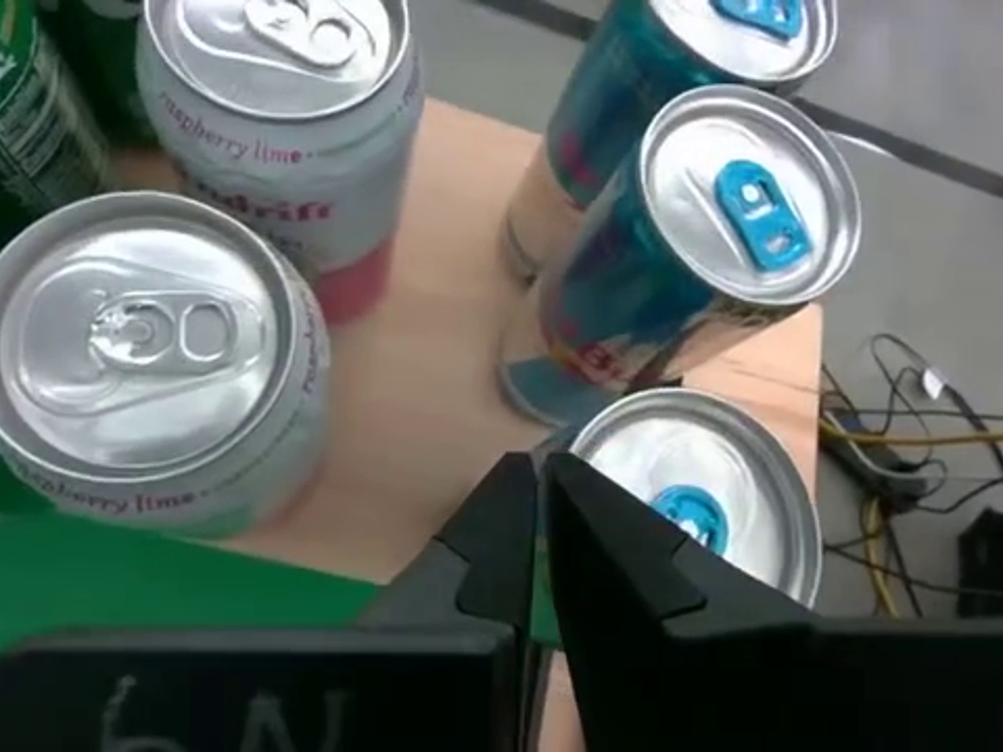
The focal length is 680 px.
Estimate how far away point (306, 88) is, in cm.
13.9
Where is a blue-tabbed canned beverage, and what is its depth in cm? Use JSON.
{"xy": [715, 243], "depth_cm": 13.8}
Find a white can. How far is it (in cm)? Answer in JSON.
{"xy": [278, 80], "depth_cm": 13.8}
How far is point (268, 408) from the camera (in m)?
0.121
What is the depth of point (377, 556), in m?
0.233
